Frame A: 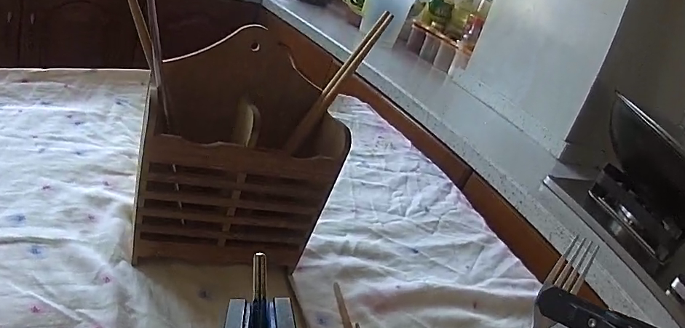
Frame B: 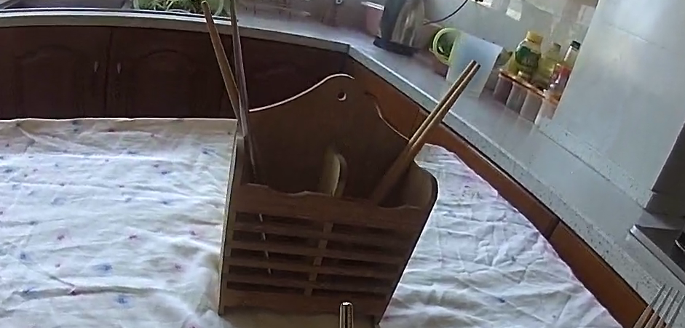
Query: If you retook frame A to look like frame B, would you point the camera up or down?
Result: Up.
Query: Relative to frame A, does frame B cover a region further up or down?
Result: Up.
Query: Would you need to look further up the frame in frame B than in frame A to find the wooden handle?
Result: No.
